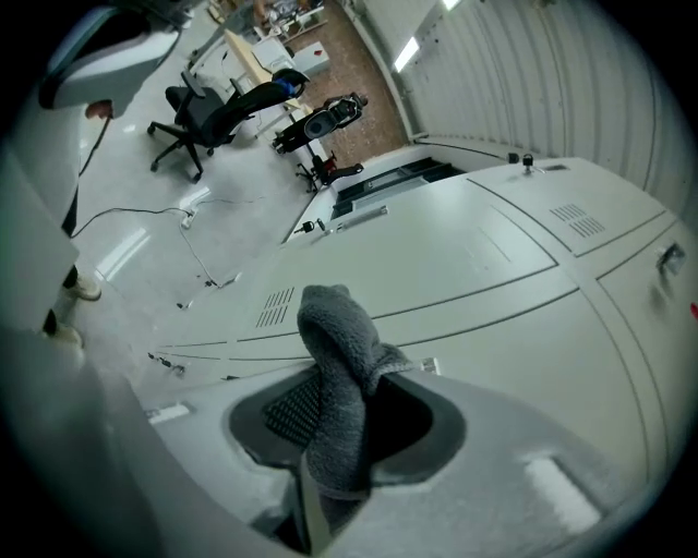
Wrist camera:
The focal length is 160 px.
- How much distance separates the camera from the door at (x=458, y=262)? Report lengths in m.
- Roughly 0.15 m from the viewpoint.
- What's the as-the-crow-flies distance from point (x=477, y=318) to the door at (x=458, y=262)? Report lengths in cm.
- roughly 7 cm
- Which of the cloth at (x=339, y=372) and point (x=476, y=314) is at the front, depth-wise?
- The cloth at (x=339, y=372), I think.
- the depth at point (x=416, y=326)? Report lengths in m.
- It's about 0.13 m away.
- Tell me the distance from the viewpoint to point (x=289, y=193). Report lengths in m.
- It's 2.35 m away.
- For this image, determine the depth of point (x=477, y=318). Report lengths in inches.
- 4 in or so.
